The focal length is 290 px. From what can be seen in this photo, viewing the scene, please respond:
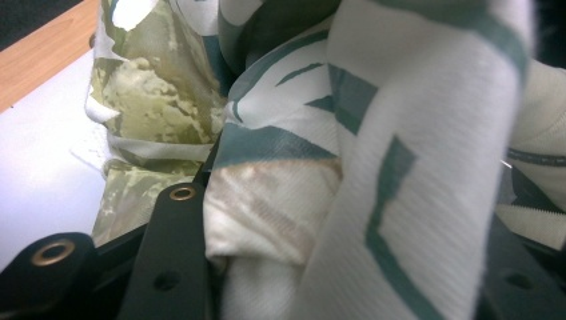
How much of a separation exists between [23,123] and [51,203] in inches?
4.40

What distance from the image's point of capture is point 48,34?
0.411m

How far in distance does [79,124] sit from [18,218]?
0.390 ft

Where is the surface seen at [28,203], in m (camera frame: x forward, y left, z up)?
(0.308, 0.273, -0.046)

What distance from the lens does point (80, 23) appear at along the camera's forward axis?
426mm

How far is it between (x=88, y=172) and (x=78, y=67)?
0.155 metres

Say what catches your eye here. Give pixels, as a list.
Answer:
- cloth (401, 134)

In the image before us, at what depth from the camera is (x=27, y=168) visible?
322mm

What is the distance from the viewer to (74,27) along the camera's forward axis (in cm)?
42.1

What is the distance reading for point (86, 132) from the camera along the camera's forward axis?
0.348 meters

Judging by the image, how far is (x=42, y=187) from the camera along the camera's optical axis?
0.317 m

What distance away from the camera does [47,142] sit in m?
0.337

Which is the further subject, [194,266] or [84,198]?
[84,198]

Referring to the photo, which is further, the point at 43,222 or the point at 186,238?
the point at 43,222

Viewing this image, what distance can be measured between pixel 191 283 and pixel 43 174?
36.7cm

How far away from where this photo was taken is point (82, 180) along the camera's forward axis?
326 millimetres

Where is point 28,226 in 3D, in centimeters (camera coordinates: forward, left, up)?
(29.9, 26.5, -6.9)

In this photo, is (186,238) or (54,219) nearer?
(186,238)
